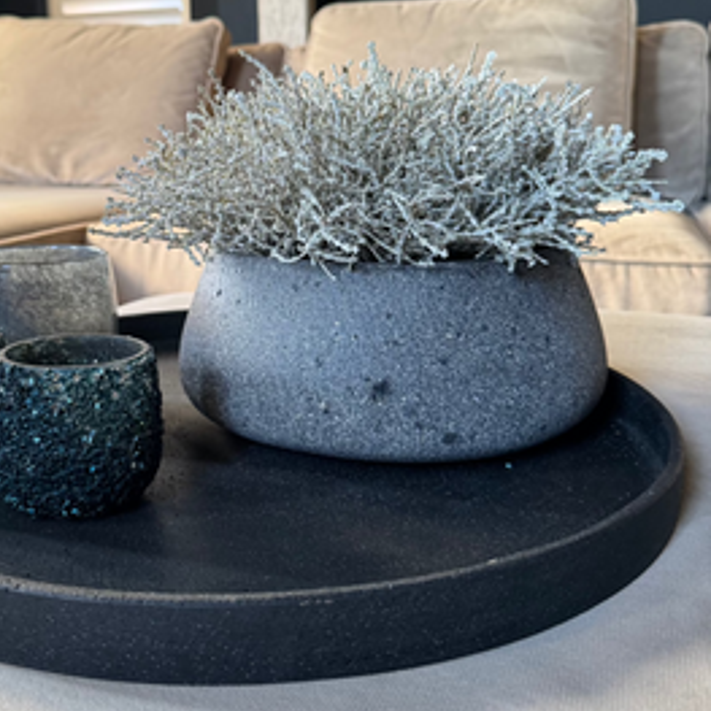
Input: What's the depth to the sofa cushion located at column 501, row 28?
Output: Roughly 234.4 cm.
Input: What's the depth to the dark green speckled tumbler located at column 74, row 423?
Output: Roughly 64.8 cm.
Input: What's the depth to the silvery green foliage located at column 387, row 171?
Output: Roughly 74.3 cm.
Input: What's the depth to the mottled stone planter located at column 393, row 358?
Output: Roughly 71.5 cm.
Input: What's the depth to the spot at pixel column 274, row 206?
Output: Roughly 74.3 cm.
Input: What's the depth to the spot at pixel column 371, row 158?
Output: Roughly 73.8 cm.
